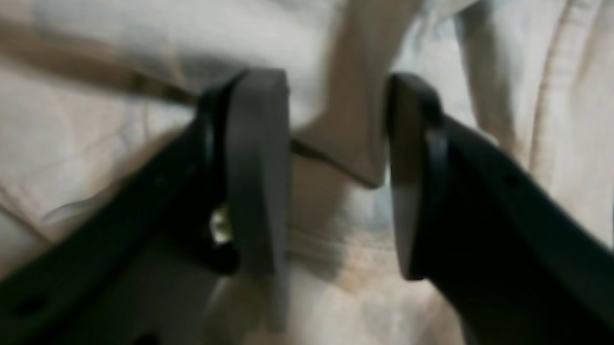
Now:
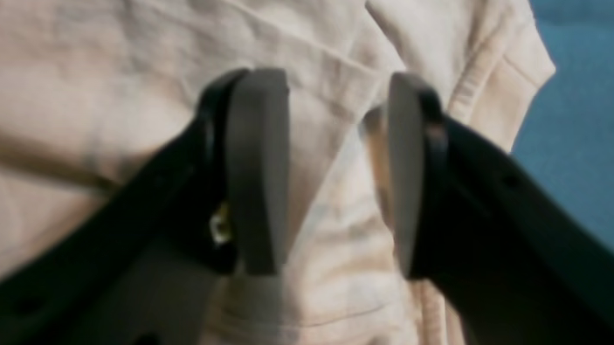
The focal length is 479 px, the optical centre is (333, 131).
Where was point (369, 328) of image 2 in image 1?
hidden
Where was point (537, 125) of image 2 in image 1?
out of view
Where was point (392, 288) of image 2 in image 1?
hidden
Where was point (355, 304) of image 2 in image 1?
hidden
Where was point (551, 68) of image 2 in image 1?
out of view
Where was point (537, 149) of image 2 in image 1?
out of view
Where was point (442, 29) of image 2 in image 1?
out of view
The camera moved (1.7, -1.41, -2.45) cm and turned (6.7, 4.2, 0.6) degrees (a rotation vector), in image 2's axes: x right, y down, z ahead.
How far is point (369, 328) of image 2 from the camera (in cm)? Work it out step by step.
In image 1: hidden, so can't triangulate
Estimated depth: about 16.7 cm
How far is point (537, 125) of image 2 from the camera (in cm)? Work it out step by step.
In image 1: out of view, so can't triangulate
Estimated depth: about 17.3 cm
